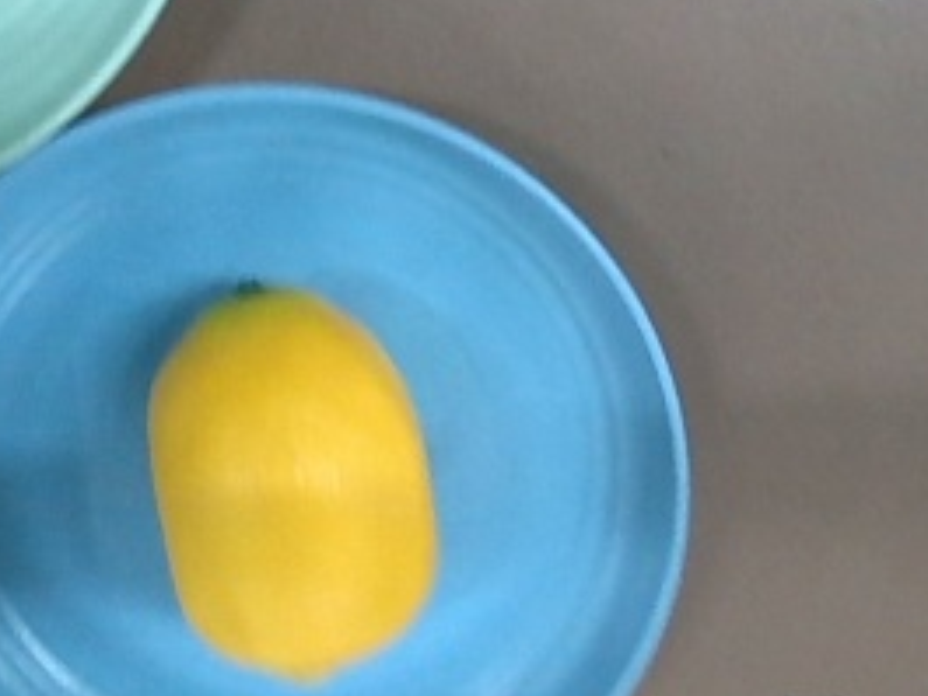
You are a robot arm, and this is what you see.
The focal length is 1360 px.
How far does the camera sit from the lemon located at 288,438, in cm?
From the viewpoint of this photo, the lemon located at 288,438 is 28.1 centimetres away.

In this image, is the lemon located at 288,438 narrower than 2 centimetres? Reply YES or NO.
NO

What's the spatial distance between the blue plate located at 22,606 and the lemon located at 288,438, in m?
Measured point to point, the blue plate located at 22,606 and the lemon located at 288,438 are 0.105 metres apart.

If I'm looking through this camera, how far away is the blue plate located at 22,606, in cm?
The range from the camera to the blue plate located at 22,606 is 33.6 centimetres.

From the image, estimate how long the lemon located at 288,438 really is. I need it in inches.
Judging from the image, the lemon located at 288,438 is about 3.3 inches long.

